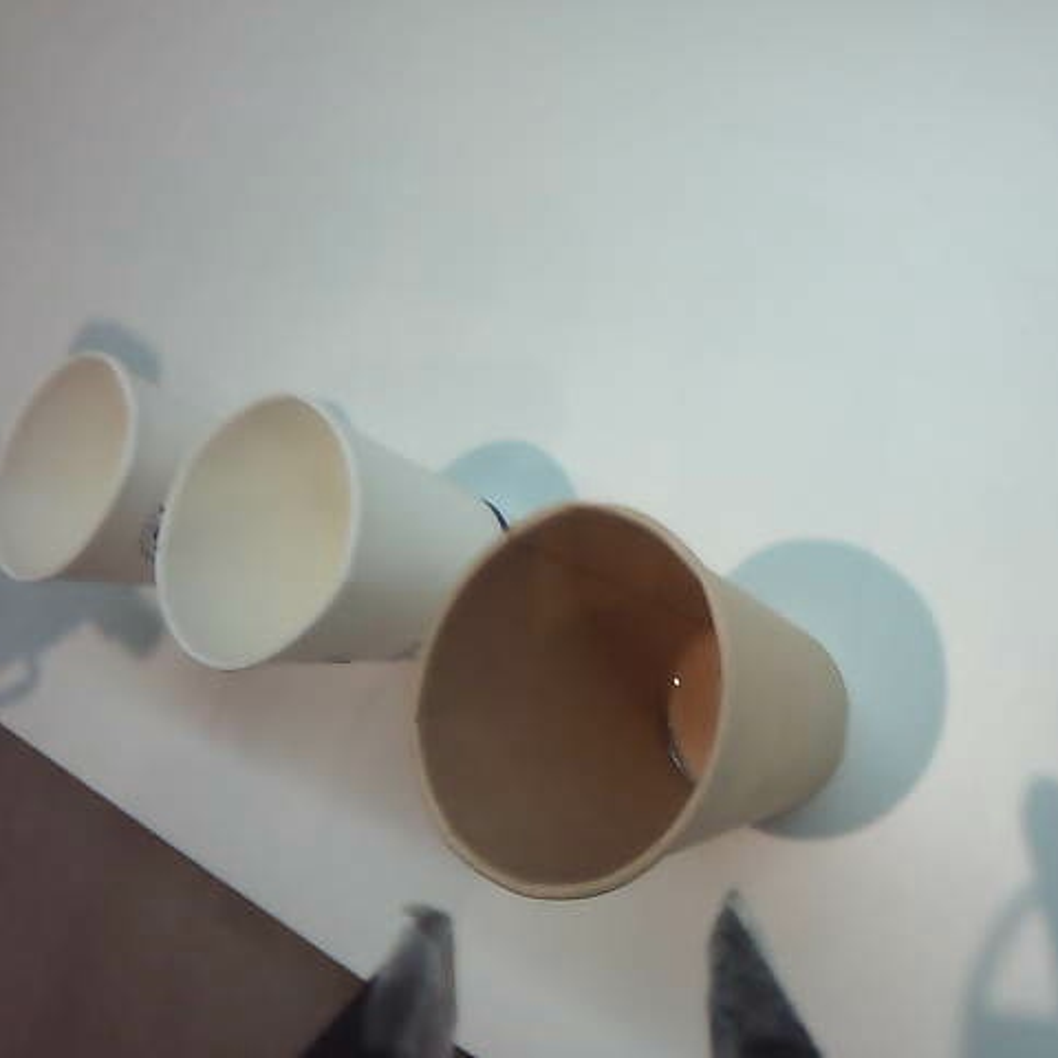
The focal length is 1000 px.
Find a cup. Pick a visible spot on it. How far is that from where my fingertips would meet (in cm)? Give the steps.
Where the fingertips would meet: pixel (586, 916), depth ≈ 9.6 cm
Cup: pixel (620, 710), depth ≈ 26.4 cm
Forward = object depth − fingertip depth = 26.4 − 9.6 = 16.8 cm
Right of the fingertips ≈ -0.7 cm
Down from the fingertips ≈ 1.2 cm
Straight-line distance = √(forward² + right² + down²) = √(16.8² + (-0.7)² + 1.2²) = 16.9 cm
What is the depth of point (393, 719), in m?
0.34
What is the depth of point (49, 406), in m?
0.33
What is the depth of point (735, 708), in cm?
17.7
